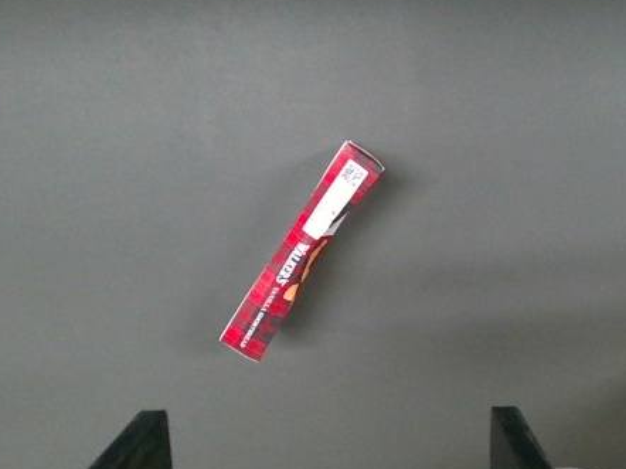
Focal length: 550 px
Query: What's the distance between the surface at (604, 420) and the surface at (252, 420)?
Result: 15.2 inches
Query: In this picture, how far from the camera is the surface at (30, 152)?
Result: 22.7 inches
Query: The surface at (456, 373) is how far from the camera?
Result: 22.8 inches
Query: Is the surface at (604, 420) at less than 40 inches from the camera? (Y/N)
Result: Y
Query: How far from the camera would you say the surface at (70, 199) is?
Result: 22.9 inches
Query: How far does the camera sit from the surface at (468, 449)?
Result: 23.4 inches
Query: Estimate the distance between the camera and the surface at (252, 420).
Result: 23.7 inches
